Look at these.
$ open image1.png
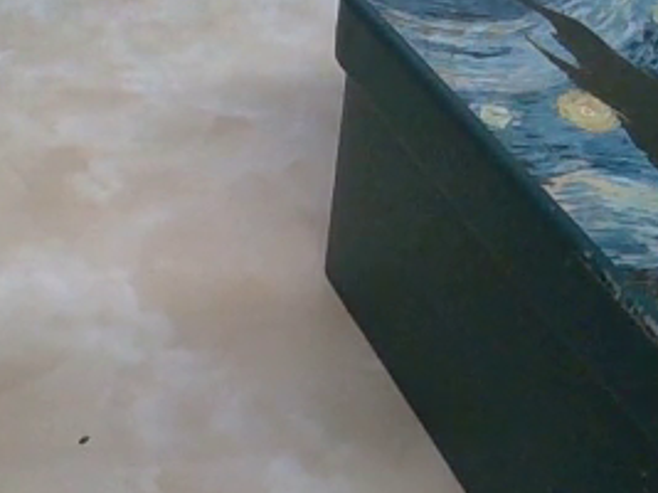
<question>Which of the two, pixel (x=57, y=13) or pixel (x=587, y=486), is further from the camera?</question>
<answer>Pixel (x=57, y=13).</answer>
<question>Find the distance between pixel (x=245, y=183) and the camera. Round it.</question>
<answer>0.27m.</answer>
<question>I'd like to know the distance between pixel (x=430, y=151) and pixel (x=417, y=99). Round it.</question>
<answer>0.01m.</answer>
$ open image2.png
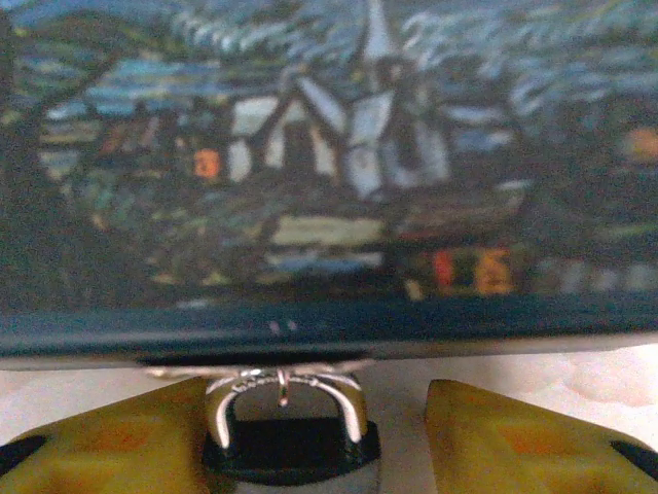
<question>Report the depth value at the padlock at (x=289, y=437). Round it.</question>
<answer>0.07m.</answer>
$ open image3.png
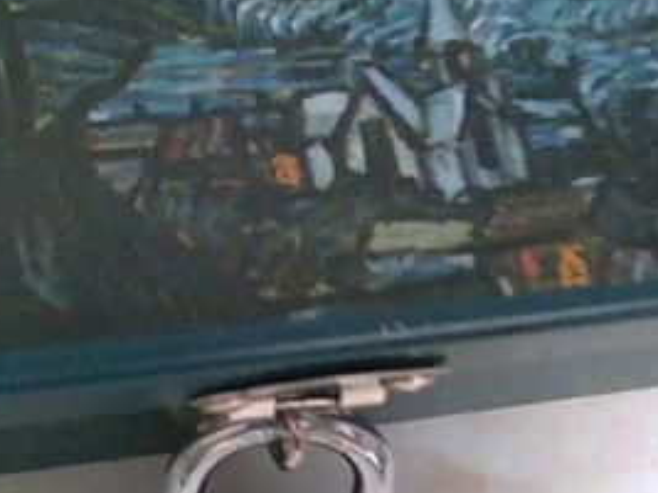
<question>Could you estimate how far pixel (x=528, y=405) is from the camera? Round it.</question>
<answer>0.15m.</answer>
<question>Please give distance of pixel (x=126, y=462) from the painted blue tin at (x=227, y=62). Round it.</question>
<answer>0.08m.</answer>
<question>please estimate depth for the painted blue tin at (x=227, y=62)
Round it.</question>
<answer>0.08m.</answer>
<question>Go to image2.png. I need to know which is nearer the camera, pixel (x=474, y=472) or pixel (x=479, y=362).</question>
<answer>Pixel (x=474, y=472).</answer>
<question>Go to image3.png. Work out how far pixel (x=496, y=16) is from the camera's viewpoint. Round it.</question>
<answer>0.09m.</answer>
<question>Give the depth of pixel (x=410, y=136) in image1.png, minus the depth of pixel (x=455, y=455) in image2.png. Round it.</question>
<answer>0.11m.</answer>
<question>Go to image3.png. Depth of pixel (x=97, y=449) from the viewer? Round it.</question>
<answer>0.13m.</answer>
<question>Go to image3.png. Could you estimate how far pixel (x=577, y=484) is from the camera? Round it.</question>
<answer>0.15m.</answer>
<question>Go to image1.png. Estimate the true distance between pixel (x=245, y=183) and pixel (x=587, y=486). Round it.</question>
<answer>0.14m.</answer>
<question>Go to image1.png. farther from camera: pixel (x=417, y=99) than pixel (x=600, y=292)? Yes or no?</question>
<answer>Yes.</answer>
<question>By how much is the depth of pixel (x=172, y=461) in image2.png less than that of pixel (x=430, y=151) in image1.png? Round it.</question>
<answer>0.11m.</answer>
